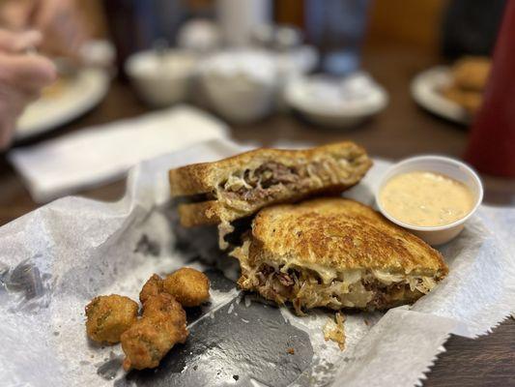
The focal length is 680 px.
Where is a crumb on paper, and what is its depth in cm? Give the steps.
Position in the image: (335, 330)
Endpoints: (334, 314), (340, 349)
Size in pixels = √((340 - 334)² + (349 - 314)²) = 36 px
True size ≈ 2.0 cm
Depth = focal length · true size / size in pixels = 680 · 2.0 / 36 = 37.8 cm
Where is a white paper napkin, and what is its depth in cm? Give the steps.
Position in the image: (110, 150)
Endpoints: (21, 175), (220, 121)
Size in pixels = √((220 - 21)² + (175 - 121)²) = 206 px
True size ≈ 18.2 cm
Depth = focal length · true size / size in pixels = 680 · 18.2 / 206 = 60.1 cm
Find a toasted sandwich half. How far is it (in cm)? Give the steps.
Position in the image: (336, 257)
Endpoints: (238, 248), (446, 269)
Size in pixels = √((446 - 238)² + (269 - 248)²) = 209 px
True size ≈ 12.2 cm
Depth = focal length · true size / size in pixels = 680 · 12.2 / 209 = 39.7 cm
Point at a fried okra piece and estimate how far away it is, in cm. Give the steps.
Position in the image: (155, 333)
Endpoints: (128, 370), (176, 301)
Size in pixels = √((176 - 128)² + (370 - 301)²) = 84 px
True size ≈ 4.5 cm
Depth = focal length · true size / size in pixels = 680 · 4.5 / 84 = 36.4 cm
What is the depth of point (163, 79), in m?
0.691
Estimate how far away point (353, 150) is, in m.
0.451
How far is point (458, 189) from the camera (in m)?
0.427
